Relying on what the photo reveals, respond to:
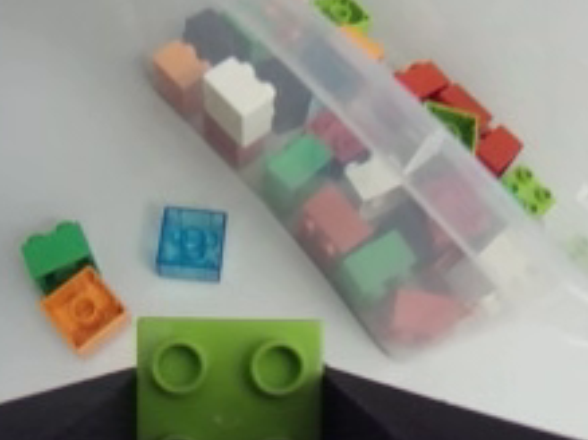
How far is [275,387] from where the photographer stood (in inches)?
3.82

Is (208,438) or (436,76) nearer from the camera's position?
(208,438)

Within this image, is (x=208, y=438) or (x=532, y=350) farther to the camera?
(x=532, y=350)

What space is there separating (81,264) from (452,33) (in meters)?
0.24

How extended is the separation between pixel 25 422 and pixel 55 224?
27.0 cm

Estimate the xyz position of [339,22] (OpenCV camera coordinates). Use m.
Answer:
(0.029, -0.119, 0.356)

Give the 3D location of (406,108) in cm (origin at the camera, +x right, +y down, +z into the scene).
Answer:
(2.8, -2.8, 15.0)

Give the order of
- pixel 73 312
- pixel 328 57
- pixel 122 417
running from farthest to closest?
pixel 73 312
pixel 328 57
pixel 122 417

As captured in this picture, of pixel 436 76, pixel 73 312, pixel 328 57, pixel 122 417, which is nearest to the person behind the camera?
pixel 122 417

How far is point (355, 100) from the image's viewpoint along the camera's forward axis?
15.9 centimetres

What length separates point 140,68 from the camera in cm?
36.8

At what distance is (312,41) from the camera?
0.529 ft

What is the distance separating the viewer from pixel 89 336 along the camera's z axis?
279 millimetres

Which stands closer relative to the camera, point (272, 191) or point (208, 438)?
point (208, 438)

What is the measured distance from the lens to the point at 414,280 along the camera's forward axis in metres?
0.23

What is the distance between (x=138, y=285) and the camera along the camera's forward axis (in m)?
0.30

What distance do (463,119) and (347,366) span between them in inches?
5.67

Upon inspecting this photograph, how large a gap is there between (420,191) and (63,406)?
0.360 feet

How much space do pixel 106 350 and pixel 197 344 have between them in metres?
0.21

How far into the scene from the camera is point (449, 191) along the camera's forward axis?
149 millimetres

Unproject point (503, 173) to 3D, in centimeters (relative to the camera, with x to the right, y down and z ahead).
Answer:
(12.1, -2.7, 33.6)

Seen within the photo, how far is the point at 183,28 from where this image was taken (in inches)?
10.99

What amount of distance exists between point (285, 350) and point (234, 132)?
0.716 ft
